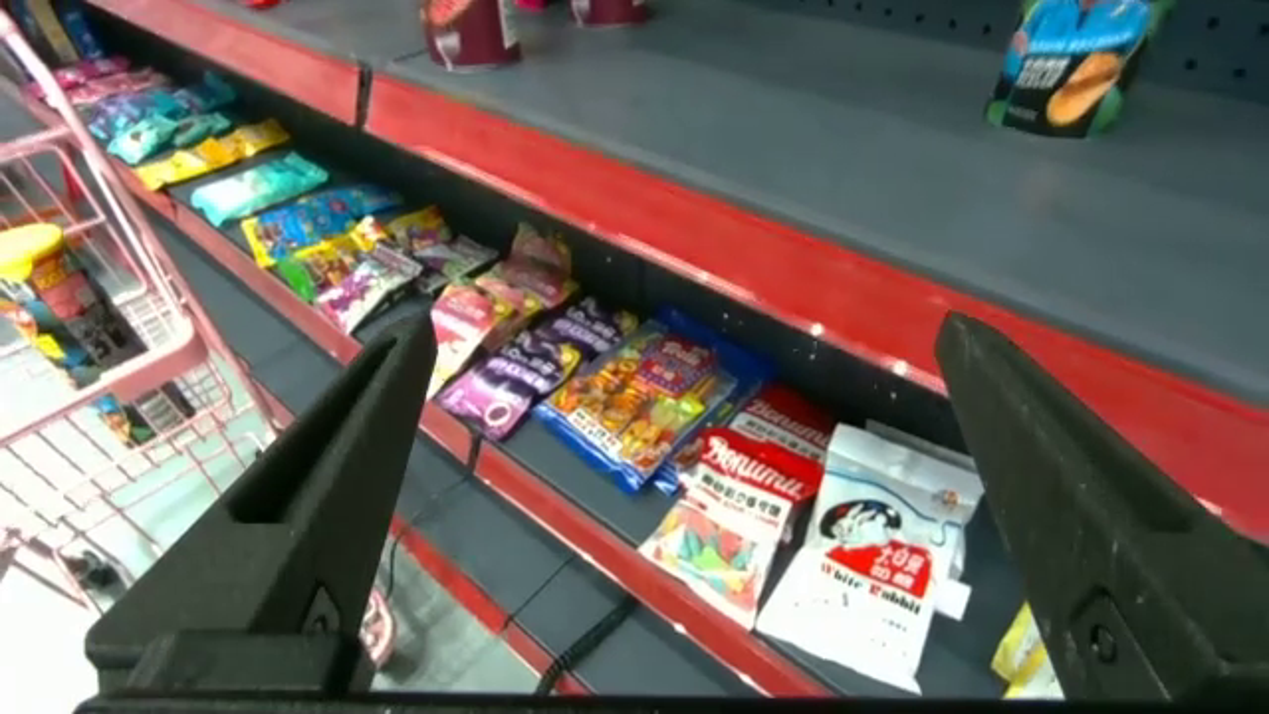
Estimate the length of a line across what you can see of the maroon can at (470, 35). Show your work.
Physical size ~ 5.9 cm
Endpoints: (427, 35), (514, 35)
Apparent size = 514 - 427 = 87 px
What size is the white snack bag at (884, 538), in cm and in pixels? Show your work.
Physical size ~ 21.4 cm
Endpoints: (836, 661), (918, 452)
Apparent size = sqrt((918 - 836)**2 + (661 - 452)**2) = 225 px
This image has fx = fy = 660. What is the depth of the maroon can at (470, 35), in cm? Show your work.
Depth = focal length * physical size / apparent size = 660 * 5.9 / 87 = 44.8 cm
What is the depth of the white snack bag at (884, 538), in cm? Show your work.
Depth = focal length * physical size / apparent size = 660 * 21.4 / 225 = 62.8 cm
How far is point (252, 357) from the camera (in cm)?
143.4
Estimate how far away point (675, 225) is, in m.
0.34
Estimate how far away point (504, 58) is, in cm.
45.8
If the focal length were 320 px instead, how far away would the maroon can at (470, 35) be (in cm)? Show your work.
Depth = focal length * physical size / apparent size = 320 * 5.9 / 87 = 21.7 cm
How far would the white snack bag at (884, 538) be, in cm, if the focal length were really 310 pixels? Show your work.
Depth = focal length * physical size / apparent size = 310 * 21.4 / 225 = 29.5 cm
